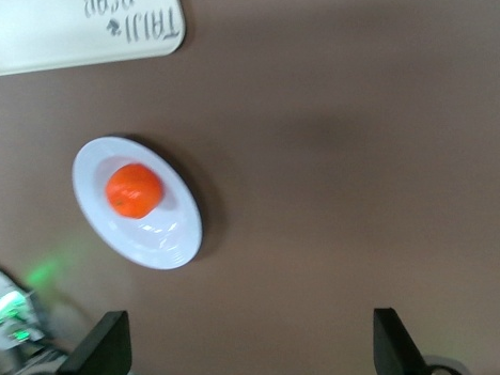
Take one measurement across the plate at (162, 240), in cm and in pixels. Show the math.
True span ≈ 21.9 cm
Edges: (82, 148), (192, 258)
Span in pixels = √((192 - 82)² + (258 - 148)²) = 156 px
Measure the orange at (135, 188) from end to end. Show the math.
True span ≈ 7.4 cm
Edges: (115, 210), (152, 172)
Span in pixels = √((152 - 115)² + (210 - 172)²) = 53 px
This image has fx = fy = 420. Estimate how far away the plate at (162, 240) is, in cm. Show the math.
Distance from the camera = focal length × true span / span in pixels = 420 × 21.9 / 156 = 59.0 cm
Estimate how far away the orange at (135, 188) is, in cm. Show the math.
Distance from the camera = focal length × true span / span in pixels = 420 × 7.4 / 53 = 58.6 cm
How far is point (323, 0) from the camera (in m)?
0.39
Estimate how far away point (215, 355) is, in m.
0.75
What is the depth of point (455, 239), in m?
0.45
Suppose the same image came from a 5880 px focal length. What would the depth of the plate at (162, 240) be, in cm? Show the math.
Distance from the camera = focal length × true span / span in pixels = 5880 × 21.9 / 156 = 825.5 cm
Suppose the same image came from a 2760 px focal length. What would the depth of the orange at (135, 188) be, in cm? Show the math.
Distance from the camera = focal length × true span / span in pixels = 2760 × 7.4 / 53 = 385.4 cm
